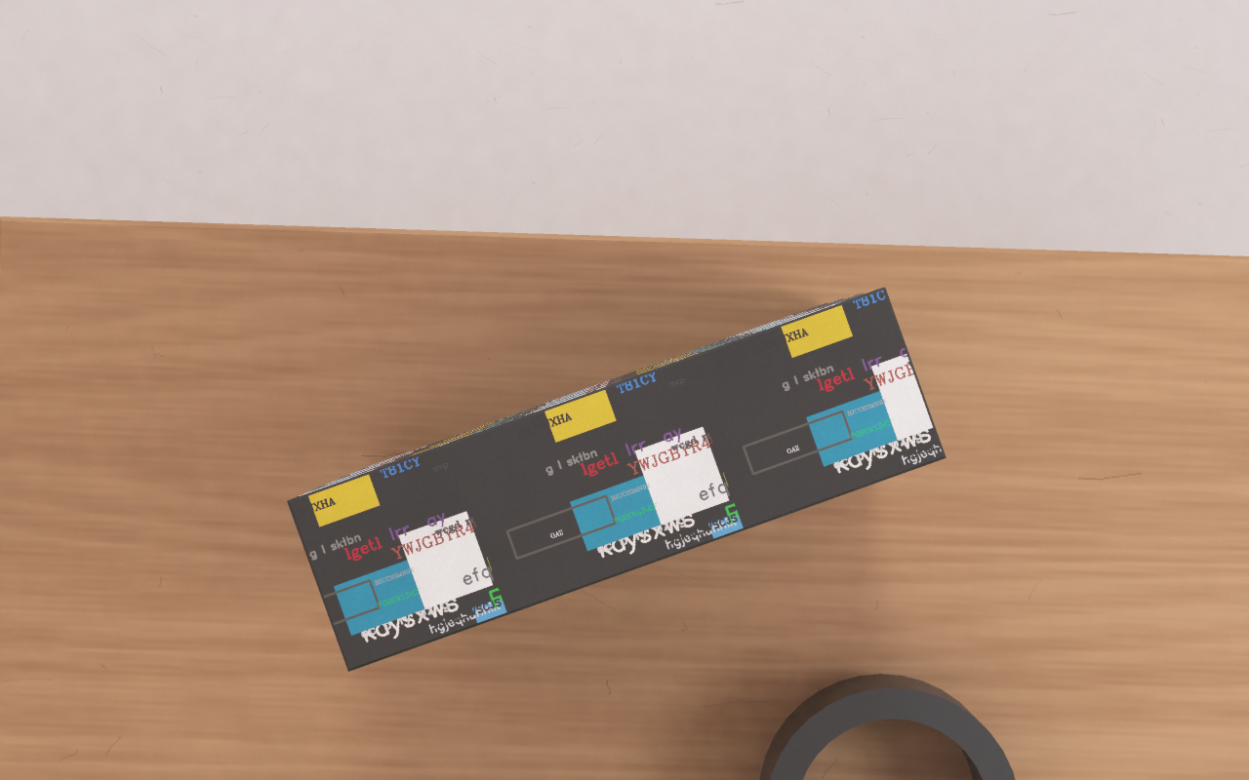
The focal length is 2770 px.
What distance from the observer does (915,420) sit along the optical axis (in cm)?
85.7

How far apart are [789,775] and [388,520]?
11.25 inches

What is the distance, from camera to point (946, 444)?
44.44 inches

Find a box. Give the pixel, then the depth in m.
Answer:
(616, 477), 0.857 m

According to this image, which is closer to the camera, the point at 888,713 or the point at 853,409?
the point at 853,409

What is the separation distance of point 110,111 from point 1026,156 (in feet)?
2.005

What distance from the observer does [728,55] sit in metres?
1.844

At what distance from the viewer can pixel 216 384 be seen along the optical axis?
1.128 metres

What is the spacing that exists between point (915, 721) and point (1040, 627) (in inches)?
3.17

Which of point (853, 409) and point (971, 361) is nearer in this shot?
point (853, 409)

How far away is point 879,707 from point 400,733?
19.8 centimetres

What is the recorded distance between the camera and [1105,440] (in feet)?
3.704

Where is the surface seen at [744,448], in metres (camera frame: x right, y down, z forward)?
(0.037, 0.018, 0.857)

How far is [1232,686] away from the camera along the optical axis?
1130 mm

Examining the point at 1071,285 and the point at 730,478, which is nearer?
the point at 730,478

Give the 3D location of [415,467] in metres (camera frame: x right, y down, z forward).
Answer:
(-0.065, 0.024, 0.857)

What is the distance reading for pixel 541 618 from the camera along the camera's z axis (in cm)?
113.0

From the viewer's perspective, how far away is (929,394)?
1129 millimetres
